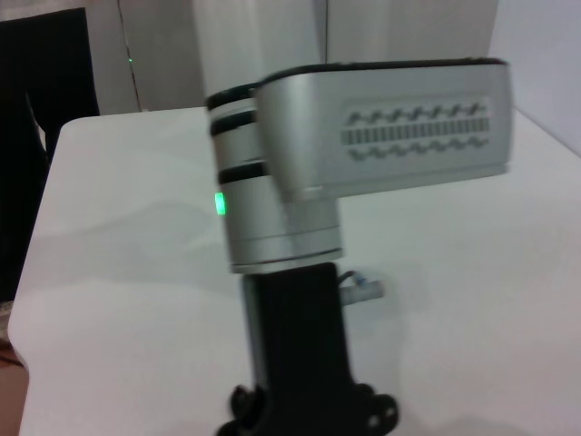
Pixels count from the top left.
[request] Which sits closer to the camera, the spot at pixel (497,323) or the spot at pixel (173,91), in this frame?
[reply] The spot at pixel (497,323)
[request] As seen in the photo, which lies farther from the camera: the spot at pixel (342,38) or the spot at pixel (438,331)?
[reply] The spot at pixel (342,38)
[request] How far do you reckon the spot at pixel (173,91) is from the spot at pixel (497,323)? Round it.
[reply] Around 64 inches
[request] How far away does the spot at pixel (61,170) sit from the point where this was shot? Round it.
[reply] Around 24 inches
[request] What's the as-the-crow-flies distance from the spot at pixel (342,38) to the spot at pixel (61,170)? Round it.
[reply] Around 53 inches
